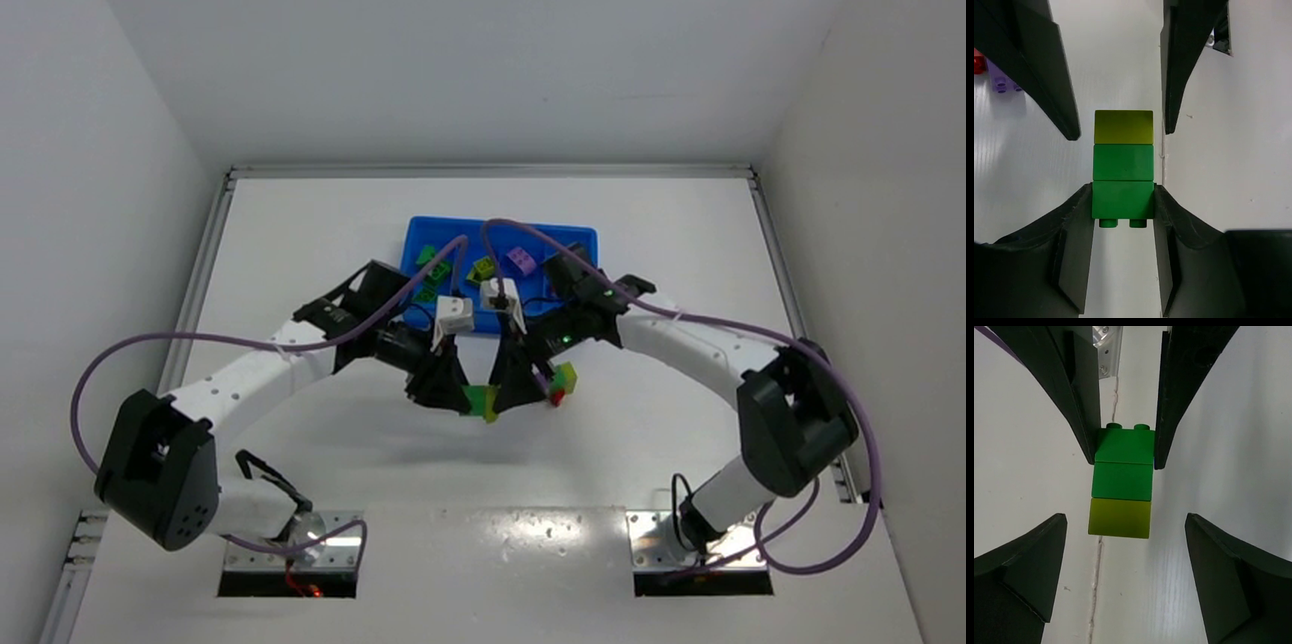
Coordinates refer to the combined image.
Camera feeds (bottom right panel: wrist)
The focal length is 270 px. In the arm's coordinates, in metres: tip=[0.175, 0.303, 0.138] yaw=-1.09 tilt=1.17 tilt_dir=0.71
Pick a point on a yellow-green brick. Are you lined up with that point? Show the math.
Yellow-green brick: pixel (1120, 517)
Spot straight below the gripper: (1125, 522)
Gap right in the picture ~ 0.003 m
Gap up in the picture ~ 0.001 m
Picture right, in the arm's axes = (cos(yaw), sin(yaw)) = (cos(-1.09), sin(-1.09)) = (0.462, -0.887)
Picture up, in the arm's axes = (-sin(yaw), cos(yaw)) = (0.887, 0.462)
Move = gap right * picture right + gap up * picture up = 0.003 * (0.462, -0.887) + 0.001 * (0.887, 0.462) = (0.002, -0.002) m
Target = tip + move = (0.175, 0.303) + (0.002, -0.002) = (0.177, 0.301) m
Length of the move = sqrt(0.002**2 + (-0.002)**2) = 0.003 m
Lined up (within 0.02 m)? 0.003 < 0.02, so yes
